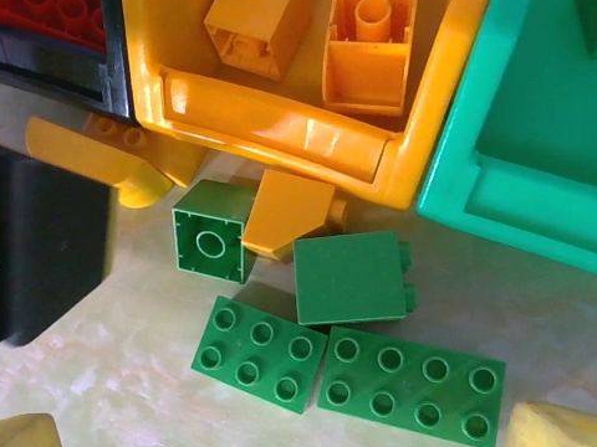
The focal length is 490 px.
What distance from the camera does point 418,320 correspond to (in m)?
0.199

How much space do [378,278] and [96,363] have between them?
0.444 feet

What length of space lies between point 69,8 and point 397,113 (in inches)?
6.31

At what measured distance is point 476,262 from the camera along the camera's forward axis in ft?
0.663

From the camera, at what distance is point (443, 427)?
0.169 metres

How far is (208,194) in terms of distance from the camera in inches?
8.04

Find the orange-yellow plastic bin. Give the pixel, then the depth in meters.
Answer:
(270, 137), 0.188 meters

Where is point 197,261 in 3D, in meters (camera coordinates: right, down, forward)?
(-0.043, 0.016, 0.205)

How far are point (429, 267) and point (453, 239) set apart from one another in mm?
16

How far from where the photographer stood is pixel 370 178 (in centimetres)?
18.1

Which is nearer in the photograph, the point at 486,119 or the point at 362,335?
the point at 362,335

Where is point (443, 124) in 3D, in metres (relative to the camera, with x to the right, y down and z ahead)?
(0.046, -0.032, 0.159)

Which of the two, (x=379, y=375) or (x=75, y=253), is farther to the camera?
(x=379, y=375)

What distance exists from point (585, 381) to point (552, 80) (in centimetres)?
12.4

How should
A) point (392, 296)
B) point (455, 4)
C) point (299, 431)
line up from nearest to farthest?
point (455, 4), point (392, 296), point (299, 431)

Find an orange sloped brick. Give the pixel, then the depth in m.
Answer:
(289, 211), 0.187 m

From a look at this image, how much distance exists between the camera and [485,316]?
19.6 cm

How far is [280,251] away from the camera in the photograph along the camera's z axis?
187 mm

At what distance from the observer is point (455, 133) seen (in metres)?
0.156

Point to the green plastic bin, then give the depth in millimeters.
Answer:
(458, 168), 163 millimeters
